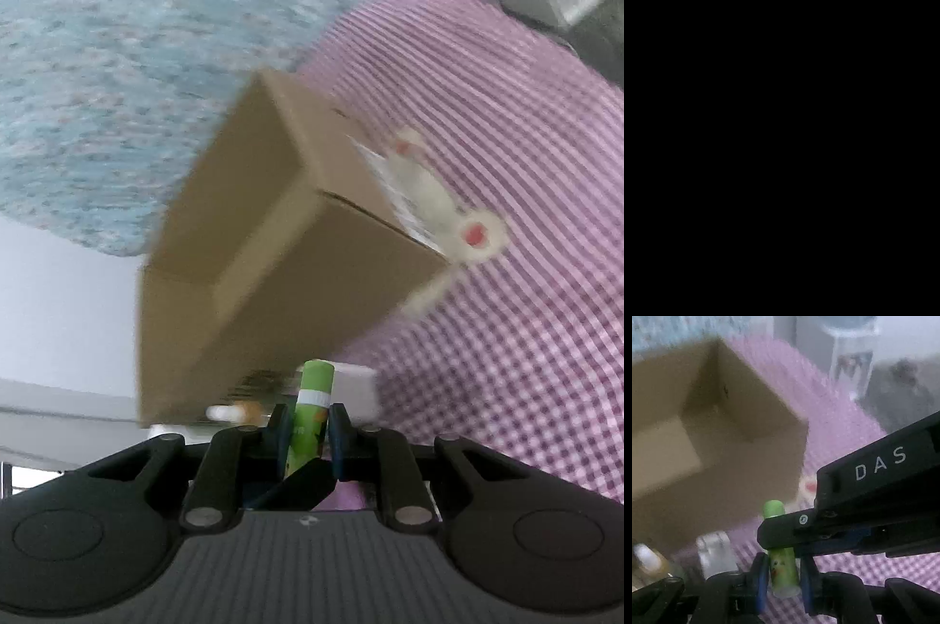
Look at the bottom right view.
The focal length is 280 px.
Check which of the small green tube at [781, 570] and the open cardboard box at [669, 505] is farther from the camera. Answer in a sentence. The open cardboard box is further.
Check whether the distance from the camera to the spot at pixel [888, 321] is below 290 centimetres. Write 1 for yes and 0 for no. 1
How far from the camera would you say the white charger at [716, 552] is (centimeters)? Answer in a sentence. It's about 20.9 centimetres away.
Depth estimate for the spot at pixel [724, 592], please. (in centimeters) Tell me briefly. Maybe 8.6 centimetres.
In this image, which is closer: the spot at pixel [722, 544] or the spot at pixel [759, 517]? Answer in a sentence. I'd say the spot at pixel [722, 544].
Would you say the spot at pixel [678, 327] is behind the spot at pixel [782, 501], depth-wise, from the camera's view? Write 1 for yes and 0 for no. 1
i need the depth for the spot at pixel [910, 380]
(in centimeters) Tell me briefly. Estimated at 145.0 centimetres.
